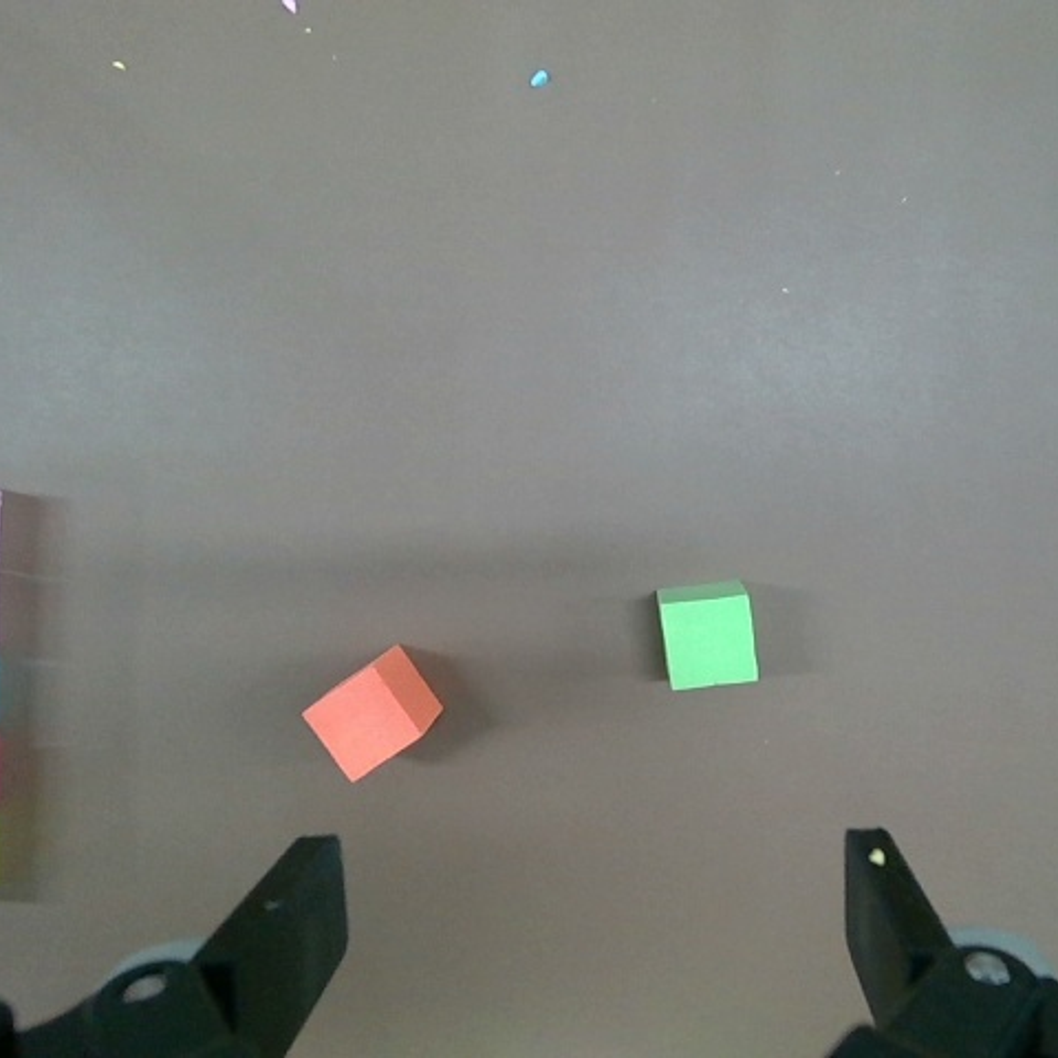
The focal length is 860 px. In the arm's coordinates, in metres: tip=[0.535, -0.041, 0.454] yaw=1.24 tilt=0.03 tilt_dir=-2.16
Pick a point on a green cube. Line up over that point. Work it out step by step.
Green cube: at (708, 638)
Where the gripper would land: (651, 547)
Error right in the image ≈ 0.038 m
Error up in the image ≈ -0.053 m
Image right, in the arm's axes = (cos(yaw), sin(yaw)) = (cos(1.24), sin(1.24)) = (0.325, 0.946)
Image up, in the arm's axes = (-sin(yaw), cos(yaw)) = (-0.946, 0.325)
Move = error right × image right + error up × image up = 0.038 × (0.325, 0.946) + (-0.053) × (-0.946, 0.325) = (0.062, 0.019) m
Goal = tip + move = (0.535, -0.041) + (0.062, 0.019) = (0.597, -0.022) m
Length of the move = √(0.062² + 0.019²) = 0.065 m
Lined up already (within 0.02 m)? 0.065 ≥ 0.02, so no
